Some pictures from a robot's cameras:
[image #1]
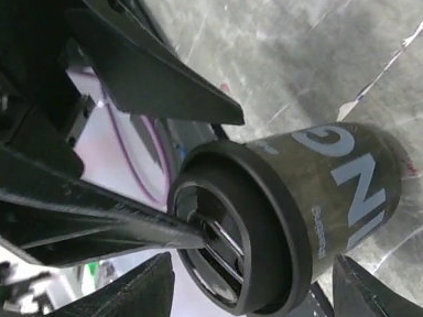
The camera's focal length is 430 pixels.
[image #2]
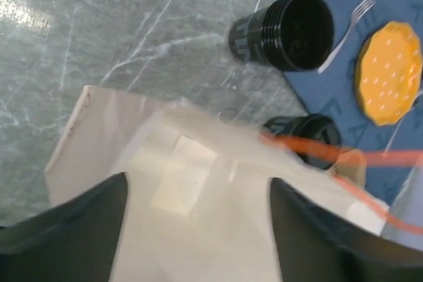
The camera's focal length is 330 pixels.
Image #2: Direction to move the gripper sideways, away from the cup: left.
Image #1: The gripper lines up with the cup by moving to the right.
